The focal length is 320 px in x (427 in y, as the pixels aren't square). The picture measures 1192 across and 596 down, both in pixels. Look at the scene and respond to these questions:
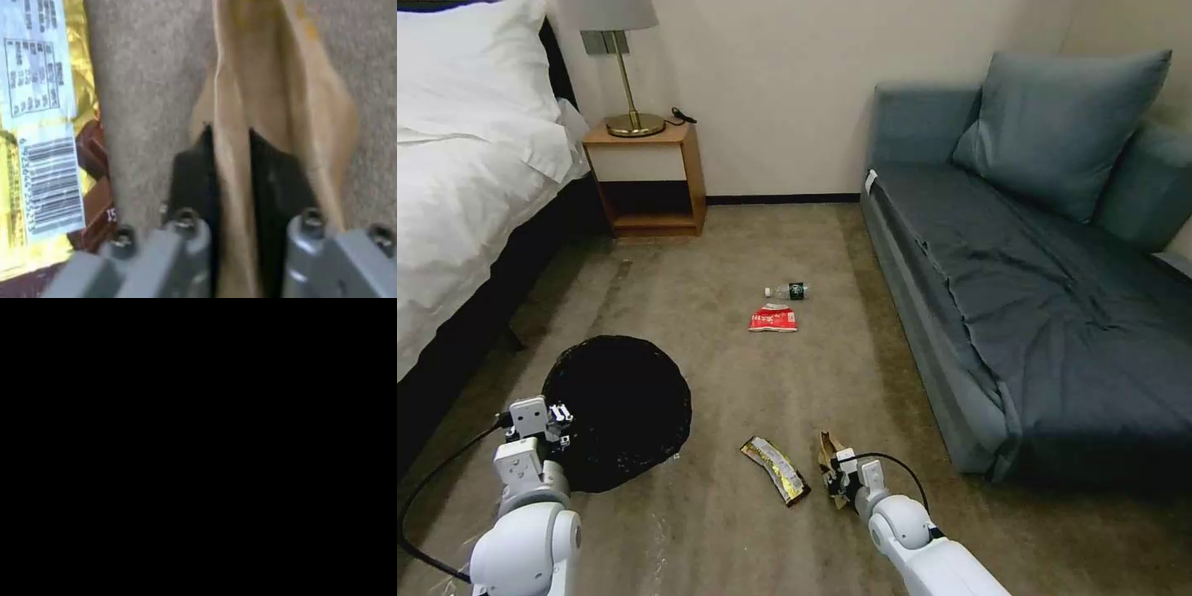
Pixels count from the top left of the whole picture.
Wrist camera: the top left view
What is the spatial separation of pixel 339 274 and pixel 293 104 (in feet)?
0.263

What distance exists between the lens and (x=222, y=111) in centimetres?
12.3

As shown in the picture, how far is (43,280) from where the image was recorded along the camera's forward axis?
0.480ft

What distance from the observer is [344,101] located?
0.453ft

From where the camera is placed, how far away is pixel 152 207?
177 mm

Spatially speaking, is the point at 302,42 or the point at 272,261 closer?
the point at 272,261

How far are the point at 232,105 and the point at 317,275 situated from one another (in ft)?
0.201

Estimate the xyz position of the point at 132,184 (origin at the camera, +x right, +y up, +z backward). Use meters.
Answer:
(-0.038, -0.015, -0.182)

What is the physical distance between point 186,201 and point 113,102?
12.1 centimetres

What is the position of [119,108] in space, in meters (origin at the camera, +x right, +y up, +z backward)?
(-0.049, 0.019, -0.197)

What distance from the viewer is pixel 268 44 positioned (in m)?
0.156

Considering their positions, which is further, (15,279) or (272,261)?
(15,279)

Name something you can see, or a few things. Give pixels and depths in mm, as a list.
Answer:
- crumpled brown paper bag [273,86]: 151 mm

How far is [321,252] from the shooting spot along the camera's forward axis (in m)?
0.080

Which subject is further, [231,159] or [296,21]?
[296,21]

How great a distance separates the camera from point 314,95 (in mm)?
136

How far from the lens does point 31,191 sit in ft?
0.507

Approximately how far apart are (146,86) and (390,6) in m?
0.165
